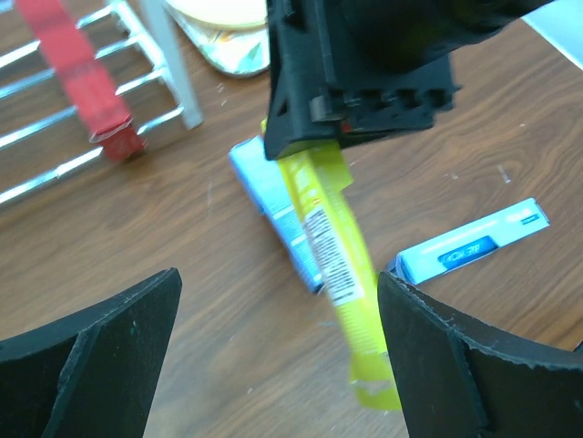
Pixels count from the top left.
**Which is at a greater distance from the camera, the surface at <561, 18> or the surface at <188, 227>?**
My answer is the surface at <561, 18>.

**What's the camera's distance to the surface at <213, 242>? Roughly is fine.**
It's 355 mm away.

**how far away is the surface at <206, 327> from the camera in this shot
Roughly is fine.**
That's 324 mm.

**From the surface at <21, 83>, how far is the surface at <156, 196>? Roughly is fine.**
About 196 mm.

**Given 200 mm, is the surface at <510, 285> nearer the camera than that? Yes or no?**
no

**I'd like the distance from the camera to the surface at <156, 196>. Roughly is fine.**
I'd say 367 mm.

**I'd like to know the distance between the surface at <206, 327> and the surface at <213, 242>. Roughly is fine.**
~82 mm

**Is distance camera to the surface at <21, 83> smaller than 600 mm? Yes or no?**
yes

